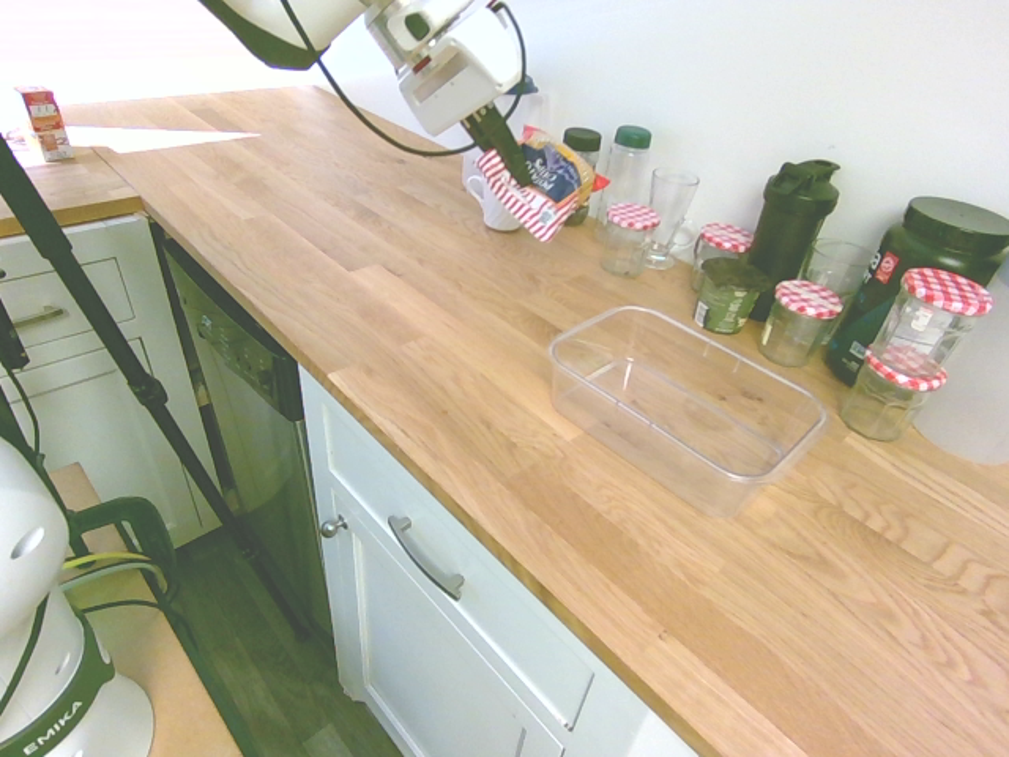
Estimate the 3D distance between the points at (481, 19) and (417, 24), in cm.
6.2
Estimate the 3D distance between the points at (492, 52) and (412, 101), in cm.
17.9
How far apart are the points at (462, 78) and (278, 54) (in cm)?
17.6
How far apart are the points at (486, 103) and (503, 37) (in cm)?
8.4
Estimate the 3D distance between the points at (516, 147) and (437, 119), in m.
0.102
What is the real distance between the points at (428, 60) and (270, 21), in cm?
16.5
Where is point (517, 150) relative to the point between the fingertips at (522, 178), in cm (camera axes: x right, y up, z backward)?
-0.6, 2.5, 2.1
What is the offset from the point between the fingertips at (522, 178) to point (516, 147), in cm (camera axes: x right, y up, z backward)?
-0.8, 2.8, 2.3
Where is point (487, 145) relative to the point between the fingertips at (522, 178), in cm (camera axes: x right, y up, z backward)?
-4.0, 3.1, 2.1
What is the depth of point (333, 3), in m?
0.527
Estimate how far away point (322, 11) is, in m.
0.529
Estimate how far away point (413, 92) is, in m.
0.714
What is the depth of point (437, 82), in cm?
66.5
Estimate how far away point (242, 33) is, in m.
0.519
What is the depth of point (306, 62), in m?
0.567
